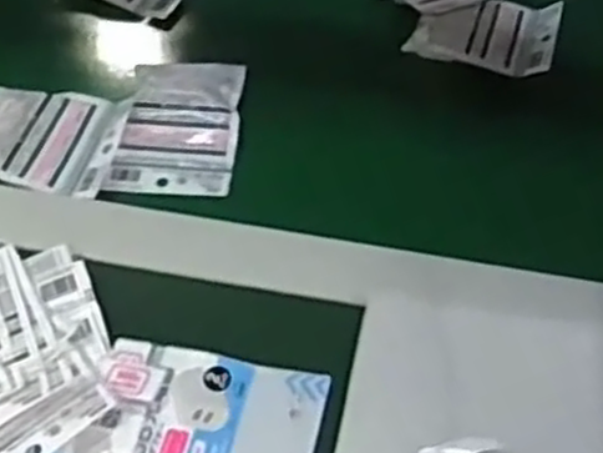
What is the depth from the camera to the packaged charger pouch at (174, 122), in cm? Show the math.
Edges: (101, 189), (245, 67)
Real span across the view ≈ 15.0 cm
Apparent span = √((245 − 101)² + (189 − 67)²) = 189 px
Focal length ≈ 920 px
Depth = focal length × real span ÷ apparent span = 920 × 15.0 ÷ 189 = 73.0 cm
